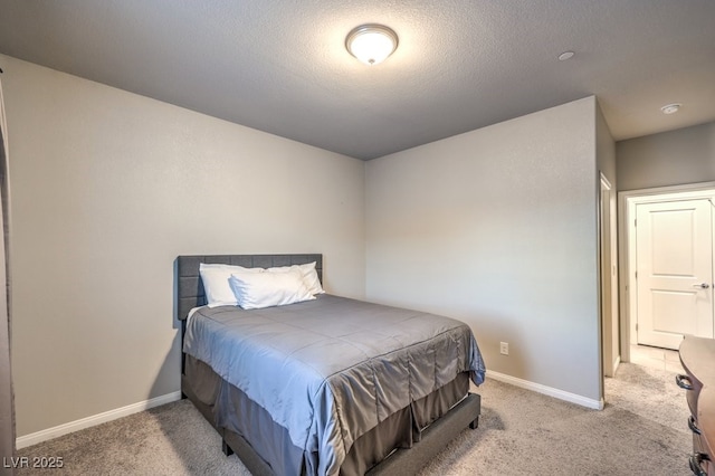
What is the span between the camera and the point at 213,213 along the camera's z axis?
9.83 ft

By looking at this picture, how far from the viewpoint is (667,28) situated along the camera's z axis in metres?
1.80

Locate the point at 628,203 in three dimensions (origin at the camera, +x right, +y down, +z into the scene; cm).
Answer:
(338, -42, 389)

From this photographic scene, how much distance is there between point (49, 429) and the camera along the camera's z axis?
216 centimetres

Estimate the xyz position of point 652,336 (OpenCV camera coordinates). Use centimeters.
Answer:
(383, 128, 405)

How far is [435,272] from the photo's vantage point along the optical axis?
12.1 feet

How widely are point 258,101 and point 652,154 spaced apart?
4.28 meters

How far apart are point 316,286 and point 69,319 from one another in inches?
77.8

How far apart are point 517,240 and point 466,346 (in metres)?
1.37

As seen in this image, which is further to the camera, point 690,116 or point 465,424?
point 690,116

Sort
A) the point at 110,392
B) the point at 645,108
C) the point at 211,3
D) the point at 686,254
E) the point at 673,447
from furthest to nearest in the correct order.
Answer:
the point at 686,254
the point at 645,108
the point at 110,392
the point at 673,447
the point at 211,3

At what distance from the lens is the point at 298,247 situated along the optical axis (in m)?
3.71

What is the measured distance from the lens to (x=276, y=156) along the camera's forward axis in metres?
3.53

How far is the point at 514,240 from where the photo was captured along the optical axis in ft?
10.0

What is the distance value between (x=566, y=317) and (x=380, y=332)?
1.89 m

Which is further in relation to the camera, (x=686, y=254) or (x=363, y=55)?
(x=686, y=254)

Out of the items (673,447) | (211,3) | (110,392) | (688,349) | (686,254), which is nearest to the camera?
(688,349)

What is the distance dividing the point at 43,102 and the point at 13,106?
0.51 ft

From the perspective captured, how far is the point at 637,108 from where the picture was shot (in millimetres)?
2850

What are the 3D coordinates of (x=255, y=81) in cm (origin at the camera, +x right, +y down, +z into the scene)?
(-77, -119, 236)

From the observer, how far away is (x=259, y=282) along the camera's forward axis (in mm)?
2701

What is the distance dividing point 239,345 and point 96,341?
1.38 m
